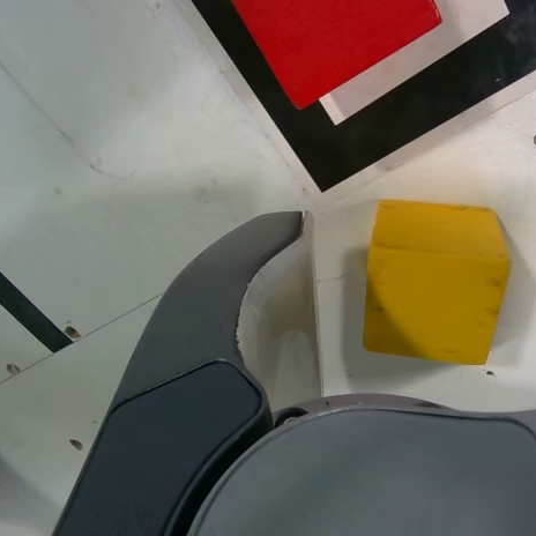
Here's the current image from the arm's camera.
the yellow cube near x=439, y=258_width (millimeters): 40
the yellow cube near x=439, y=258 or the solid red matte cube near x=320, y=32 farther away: yellow cube
